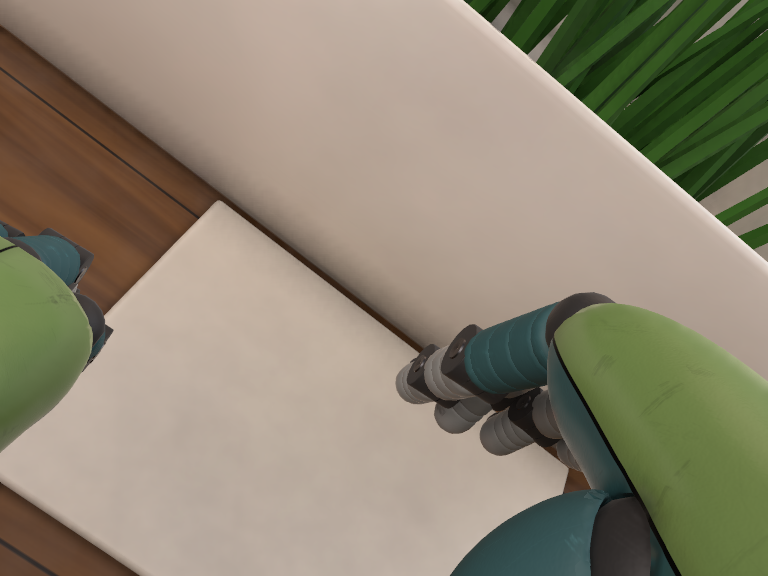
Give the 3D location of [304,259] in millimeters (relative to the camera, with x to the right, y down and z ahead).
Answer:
(-67, -24, 580)

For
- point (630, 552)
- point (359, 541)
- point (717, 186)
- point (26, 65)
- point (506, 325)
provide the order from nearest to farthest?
point (630, 552) → point (506, 325) → point (359, 541) → point (26, 65) → point (717, 186)

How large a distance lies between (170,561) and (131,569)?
0.022 meters

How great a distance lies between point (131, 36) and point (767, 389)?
19.35 inches

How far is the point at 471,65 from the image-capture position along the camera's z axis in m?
0.403

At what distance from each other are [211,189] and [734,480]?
0.527m

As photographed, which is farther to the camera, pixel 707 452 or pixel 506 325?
pixel 506 325

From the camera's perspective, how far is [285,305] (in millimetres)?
539

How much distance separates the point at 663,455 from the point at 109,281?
17.96 inches

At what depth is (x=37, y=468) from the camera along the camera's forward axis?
1.316 feet

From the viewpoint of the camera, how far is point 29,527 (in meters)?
0.392

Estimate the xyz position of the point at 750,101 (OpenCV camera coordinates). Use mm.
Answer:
(274, -139, 516)

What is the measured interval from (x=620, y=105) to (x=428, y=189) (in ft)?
0.450

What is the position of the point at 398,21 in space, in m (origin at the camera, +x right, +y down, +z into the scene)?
(0.008, -0.155, 0.403)

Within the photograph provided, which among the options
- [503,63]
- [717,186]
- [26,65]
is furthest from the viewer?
[717,186]

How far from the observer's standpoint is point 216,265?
525 millimetres

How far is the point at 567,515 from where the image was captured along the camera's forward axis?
0.313ft

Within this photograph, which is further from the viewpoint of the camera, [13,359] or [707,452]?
[13,359]

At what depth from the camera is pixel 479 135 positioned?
1.416 feet

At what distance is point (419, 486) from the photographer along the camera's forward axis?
522 millimetres

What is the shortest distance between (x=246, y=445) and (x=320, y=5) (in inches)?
11.33

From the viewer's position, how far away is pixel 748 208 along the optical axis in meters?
0.494
